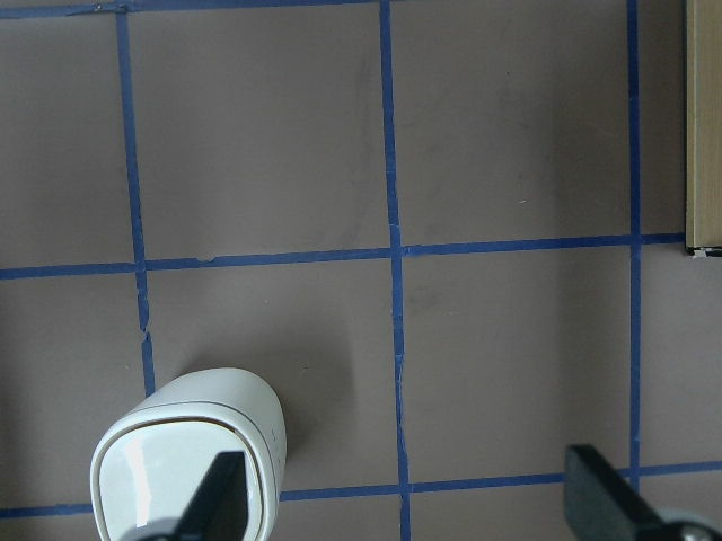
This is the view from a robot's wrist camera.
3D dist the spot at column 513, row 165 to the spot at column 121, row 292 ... 39 cm.
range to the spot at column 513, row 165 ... 49 cm.
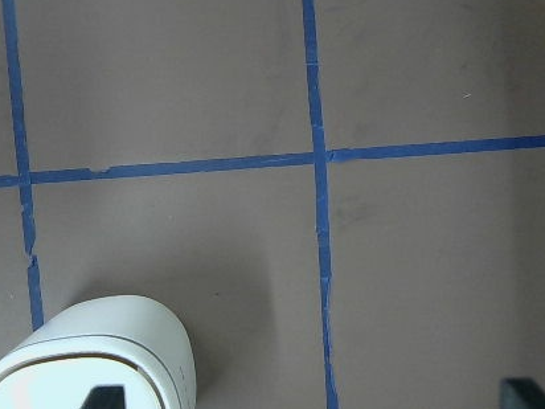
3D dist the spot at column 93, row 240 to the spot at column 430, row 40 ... 32 cm.
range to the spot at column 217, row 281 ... 51 cm.
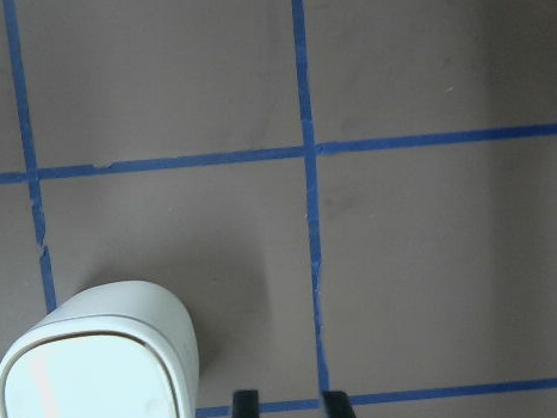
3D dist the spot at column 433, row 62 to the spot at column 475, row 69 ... 4 cm.
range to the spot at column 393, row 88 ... 47 cm.
